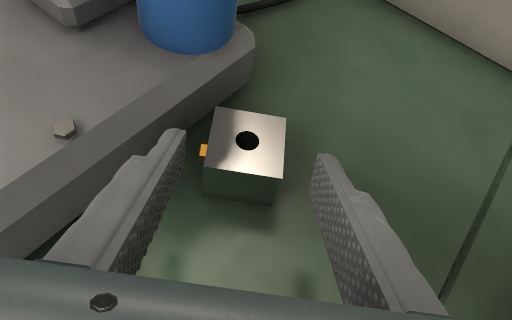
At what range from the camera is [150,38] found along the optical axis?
256 mm

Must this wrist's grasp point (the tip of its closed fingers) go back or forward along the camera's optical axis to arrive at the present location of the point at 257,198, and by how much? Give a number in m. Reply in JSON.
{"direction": "forward", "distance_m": 0.054}

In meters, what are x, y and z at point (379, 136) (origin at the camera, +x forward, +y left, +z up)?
(0.323, -0.105, 0.020)

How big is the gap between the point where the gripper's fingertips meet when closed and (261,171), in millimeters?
31

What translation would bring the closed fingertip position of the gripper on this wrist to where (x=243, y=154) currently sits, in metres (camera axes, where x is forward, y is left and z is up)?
(0.035, 0.004, 0.004)

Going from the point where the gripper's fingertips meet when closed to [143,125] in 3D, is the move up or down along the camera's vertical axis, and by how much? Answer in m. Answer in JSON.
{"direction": "up", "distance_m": 0.022}

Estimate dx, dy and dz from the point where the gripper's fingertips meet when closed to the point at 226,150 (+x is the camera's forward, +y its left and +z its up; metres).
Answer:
(0.034, 0.015, 0.007)

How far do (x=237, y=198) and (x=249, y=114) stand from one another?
0.059 m

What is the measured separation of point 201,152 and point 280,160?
55 millimetres

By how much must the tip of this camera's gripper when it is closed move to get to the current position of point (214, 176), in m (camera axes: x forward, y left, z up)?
(0.034, 0.023, -0.010)

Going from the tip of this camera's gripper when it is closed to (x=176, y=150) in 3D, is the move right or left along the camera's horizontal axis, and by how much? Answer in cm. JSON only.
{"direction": "left", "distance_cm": 3.3}

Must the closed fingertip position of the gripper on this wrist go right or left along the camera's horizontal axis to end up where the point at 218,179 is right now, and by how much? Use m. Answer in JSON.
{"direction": "left", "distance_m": 0.021}

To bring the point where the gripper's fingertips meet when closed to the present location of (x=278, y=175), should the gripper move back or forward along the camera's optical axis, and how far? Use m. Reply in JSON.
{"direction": "forward", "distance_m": 0.030}

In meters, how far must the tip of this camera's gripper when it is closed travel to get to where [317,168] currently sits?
0.037

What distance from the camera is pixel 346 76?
35.8 centimetres

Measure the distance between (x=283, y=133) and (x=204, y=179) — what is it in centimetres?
6.2

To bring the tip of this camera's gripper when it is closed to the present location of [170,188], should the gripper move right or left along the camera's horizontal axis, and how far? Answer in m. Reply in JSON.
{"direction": "left", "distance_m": 0.035}

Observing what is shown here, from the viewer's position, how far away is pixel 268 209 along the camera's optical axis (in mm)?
269

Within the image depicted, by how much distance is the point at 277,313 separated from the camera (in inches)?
2.88

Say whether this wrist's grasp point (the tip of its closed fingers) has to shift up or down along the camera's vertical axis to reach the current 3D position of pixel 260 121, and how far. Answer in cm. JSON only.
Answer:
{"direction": "up", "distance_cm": 2.7}
